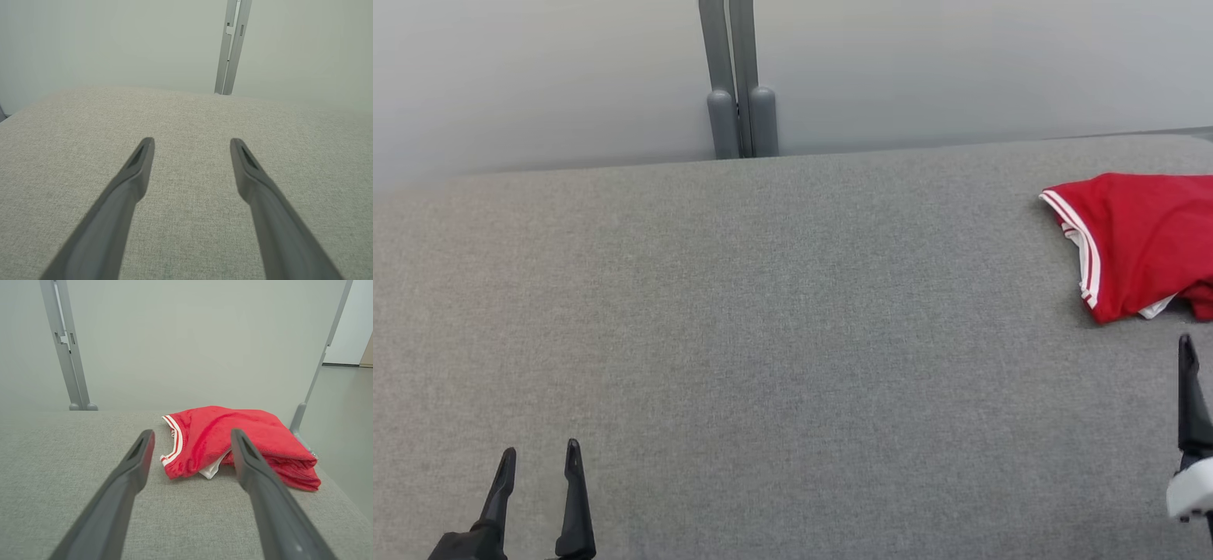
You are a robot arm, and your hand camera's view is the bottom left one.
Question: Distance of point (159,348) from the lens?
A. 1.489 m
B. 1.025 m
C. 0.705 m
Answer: C

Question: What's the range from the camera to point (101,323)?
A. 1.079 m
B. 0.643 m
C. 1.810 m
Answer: B

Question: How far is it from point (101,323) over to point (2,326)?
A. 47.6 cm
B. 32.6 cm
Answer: B

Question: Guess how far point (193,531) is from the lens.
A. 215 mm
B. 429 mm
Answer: A

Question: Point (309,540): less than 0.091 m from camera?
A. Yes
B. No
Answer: A

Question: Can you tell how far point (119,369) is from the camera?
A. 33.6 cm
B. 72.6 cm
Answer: B

